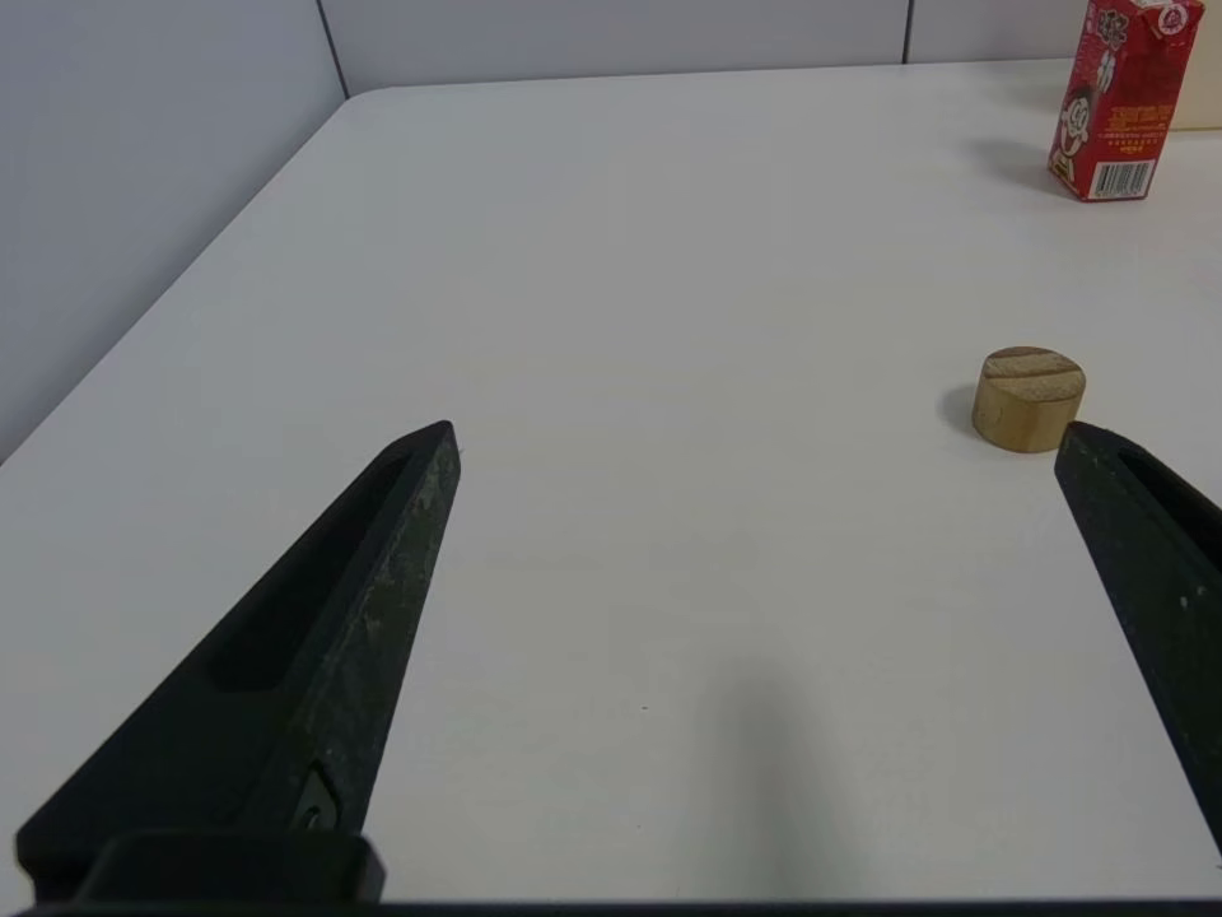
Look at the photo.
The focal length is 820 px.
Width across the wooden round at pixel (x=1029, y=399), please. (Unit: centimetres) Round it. about 3 cm
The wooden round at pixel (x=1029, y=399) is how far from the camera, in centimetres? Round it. about 25 cm
